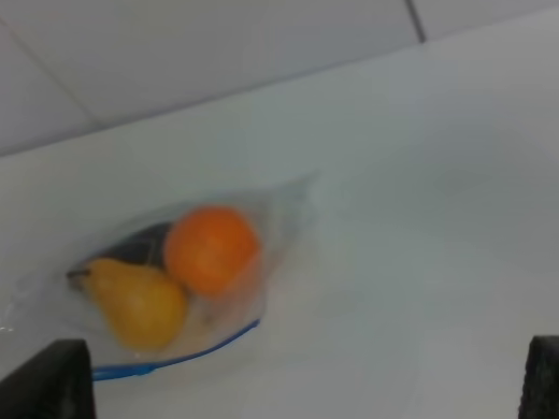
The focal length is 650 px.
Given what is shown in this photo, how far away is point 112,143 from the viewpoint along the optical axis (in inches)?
29.57

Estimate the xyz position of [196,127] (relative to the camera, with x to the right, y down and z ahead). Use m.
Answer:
(-0.090, -0.089, 0.701)

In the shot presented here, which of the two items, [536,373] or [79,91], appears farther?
[79,91]

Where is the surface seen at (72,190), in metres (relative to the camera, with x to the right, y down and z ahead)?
(-0.233, -0.021, 0.736)

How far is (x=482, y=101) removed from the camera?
1.801ft

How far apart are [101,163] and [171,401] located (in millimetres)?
320

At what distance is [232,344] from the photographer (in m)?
0.53

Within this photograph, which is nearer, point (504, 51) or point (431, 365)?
point (431, 365)

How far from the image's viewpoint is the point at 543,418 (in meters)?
0.11

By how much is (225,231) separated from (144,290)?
8.0cm

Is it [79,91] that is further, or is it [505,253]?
[79,91]

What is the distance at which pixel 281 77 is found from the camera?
0.67m

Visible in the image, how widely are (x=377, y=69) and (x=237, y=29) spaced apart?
140 mm

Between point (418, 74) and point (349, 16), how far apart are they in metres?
0.08

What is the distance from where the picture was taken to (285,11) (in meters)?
0.60

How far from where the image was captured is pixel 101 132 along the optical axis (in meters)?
0.77

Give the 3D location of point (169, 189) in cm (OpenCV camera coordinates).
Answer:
(-11.3, -2.0, 66.5)

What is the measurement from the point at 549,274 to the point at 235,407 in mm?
248

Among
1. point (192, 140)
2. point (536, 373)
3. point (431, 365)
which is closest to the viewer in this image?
point (536, 373)

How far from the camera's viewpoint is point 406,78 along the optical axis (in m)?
0.60

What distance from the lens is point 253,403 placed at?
49.0 cm

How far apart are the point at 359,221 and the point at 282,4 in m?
0.21

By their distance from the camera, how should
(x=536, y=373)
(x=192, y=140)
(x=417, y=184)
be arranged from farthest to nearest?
(x=192, y=140) → (x=417, y=184) → (x=536, y=373)
